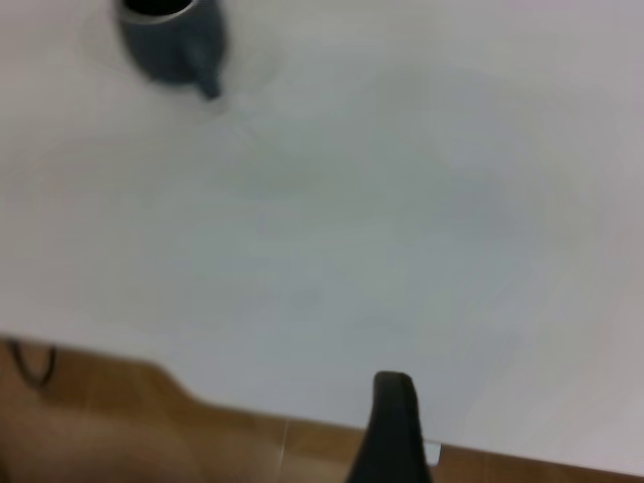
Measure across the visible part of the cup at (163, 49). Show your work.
Actual span ≈ 8.5 cm
Edges: (128, 49), (225, 49)
Span in the image = 225 - 128 = 97 px
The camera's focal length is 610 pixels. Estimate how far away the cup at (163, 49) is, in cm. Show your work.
Distance = focal length * actual span / span in the image = 610 * 8.5 / 97 = 53.5 cm
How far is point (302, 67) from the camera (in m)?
0.59
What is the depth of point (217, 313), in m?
0.51
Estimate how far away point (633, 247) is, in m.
0.53
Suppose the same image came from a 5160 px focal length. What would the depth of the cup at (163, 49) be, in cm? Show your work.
Distance = focal length * actual span / span in the image = 5160 * 8.5 / 97 = 452.2 cm
